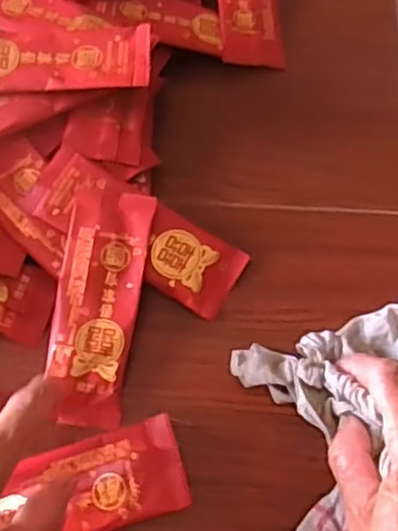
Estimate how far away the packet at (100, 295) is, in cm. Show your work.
Edges: (115, 192), (76, 426)
True size ≈ 13.8 cm
Size in the image = √((115 - 76)² + (426 - 192)²) = 237 px
Focal length ≈ 670 px
Depth = focal length × true size / size in the image = 670 × 13.8 / 237 = 39.0 cm
